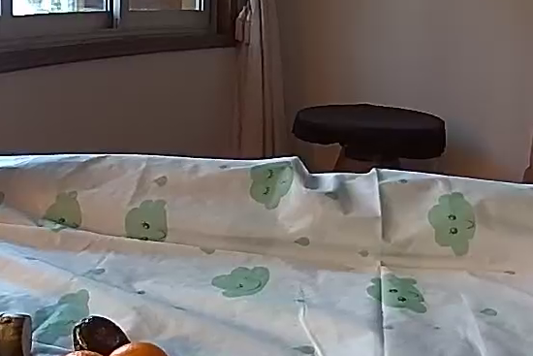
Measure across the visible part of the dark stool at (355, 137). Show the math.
Physical span ≈ 56.6 cm
Endpoints: (296, 137), (445, 137)
Span in pixels = 445 - 296 = 149 px
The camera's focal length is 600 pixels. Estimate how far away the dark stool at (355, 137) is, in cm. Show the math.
Depth = focal length × physical span / span in pixels = 600 × 56.6 / 149 = 227.9 cm
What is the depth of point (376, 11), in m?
2.506
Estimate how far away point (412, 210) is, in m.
0.539
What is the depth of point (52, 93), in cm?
166.2
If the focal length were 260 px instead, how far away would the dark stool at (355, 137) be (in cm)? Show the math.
Depth = focal length × physical span / span in pixels = 260 × 56.6 / 149 = 98.8 cm
